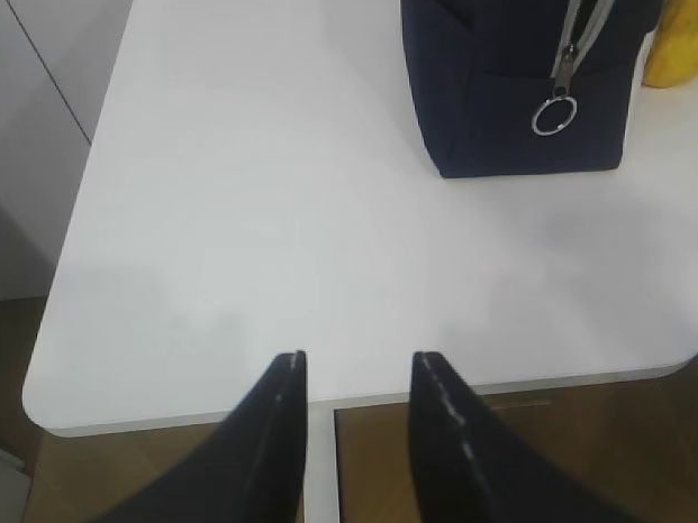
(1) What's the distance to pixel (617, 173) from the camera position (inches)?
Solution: Close to 17.4 in.
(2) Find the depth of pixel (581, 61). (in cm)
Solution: 35.0 cm or so.
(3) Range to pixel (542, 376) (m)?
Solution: 0.345 m from the camera.
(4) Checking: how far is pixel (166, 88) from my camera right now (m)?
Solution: 0.510 m or so.
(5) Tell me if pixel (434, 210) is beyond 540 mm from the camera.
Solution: nope
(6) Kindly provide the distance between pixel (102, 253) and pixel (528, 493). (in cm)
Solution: roughly 38.8 cm
